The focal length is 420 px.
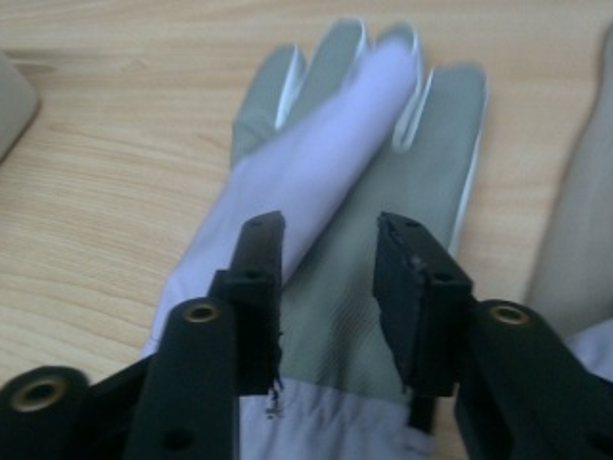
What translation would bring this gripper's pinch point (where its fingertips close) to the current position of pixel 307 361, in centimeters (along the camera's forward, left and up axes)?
(-0.2, 0.4, -2.9)

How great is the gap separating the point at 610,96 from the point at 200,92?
20.8 cm

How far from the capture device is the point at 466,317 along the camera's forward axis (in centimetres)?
7.3

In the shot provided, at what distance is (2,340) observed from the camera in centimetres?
19.1

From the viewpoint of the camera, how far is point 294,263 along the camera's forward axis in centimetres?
12.5

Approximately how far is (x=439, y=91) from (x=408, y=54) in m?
0.055

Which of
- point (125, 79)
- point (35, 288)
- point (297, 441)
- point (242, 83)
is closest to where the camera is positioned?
point (297, 441)

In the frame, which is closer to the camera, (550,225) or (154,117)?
(550,225)

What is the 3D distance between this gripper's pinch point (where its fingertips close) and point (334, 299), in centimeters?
2.0

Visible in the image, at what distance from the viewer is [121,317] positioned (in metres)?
0.184

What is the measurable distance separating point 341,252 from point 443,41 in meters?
0.157

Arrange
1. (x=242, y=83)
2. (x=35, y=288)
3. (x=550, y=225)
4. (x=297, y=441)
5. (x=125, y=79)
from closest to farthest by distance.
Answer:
(x=297, y=441)
(x=550, y=225)
(x=35, y=288)
(x=242, y=83)
(x=125, y=79)

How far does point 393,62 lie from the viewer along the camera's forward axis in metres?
0.133

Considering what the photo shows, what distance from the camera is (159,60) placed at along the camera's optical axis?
27.8cm

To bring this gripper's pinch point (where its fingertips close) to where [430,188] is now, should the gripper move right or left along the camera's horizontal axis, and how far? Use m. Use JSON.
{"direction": "right", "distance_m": 0.042}

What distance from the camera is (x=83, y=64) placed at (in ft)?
0.973

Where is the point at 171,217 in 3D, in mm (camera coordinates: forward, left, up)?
(207, 68, 6)

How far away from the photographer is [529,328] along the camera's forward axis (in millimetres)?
66

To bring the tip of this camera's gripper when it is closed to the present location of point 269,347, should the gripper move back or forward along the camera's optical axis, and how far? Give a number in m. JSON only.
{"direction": "back", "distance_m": 0.038}

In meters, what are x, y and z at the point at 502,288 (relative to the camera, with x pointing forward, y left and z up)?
(0.157, -0.073, -0.022)

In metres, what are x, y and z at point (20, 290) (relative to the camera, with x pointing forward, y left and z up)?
(0.203, 0.145, -0.031)

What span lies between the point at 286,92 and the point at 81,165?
13.3 cm

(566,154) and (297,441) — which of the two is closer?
(297,441)

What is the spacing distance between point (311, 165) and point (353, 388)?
6.4cm

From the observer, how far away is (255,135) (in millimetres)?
189

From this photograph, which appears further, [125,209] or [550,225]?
[125,209]

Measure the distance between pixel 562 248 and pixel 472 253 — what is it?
3.2 cm
